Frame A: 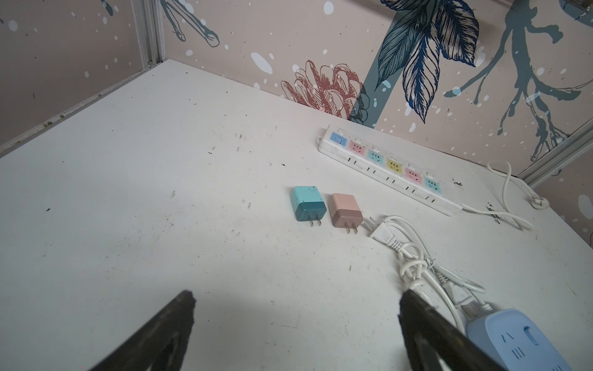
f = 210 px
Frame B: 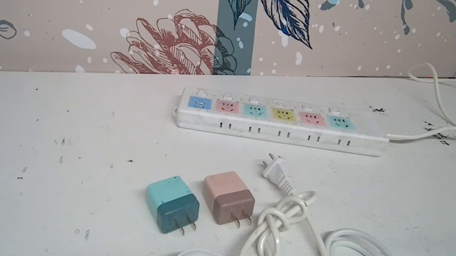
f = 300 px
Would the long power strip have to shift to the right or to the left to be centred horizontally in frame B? left
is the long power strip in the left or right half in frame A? right
